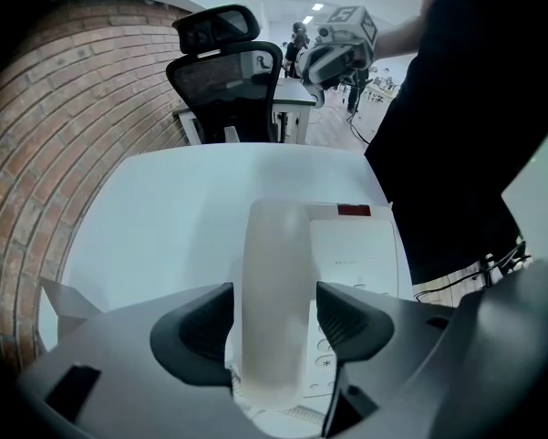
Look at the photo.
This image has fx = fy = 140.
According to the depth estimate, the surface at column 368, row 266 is 11.8 cm from the camera.
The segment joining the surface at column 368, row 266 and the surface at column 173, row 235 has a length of 27.5 cm.
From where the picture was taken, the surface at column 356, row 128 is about 188.8 cm away.
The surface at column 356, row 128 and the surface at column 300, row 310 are 279.8 cm apart.
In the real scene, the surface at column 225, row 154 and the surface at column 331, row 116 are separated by 275.0 cm, point to point.
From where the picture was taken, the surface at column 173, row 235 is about 20.0 cm away.
